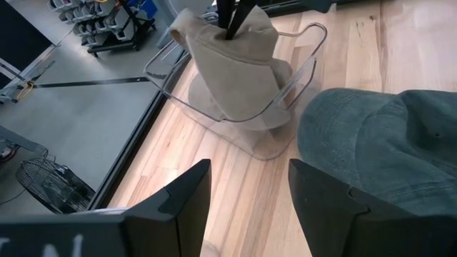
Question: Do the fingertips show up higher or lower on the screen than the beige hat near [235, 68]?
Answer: lower

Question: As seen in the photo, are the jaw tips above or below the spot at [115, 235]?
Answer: above

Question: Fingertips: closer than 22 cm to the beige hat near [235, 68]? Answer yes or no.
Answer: yes

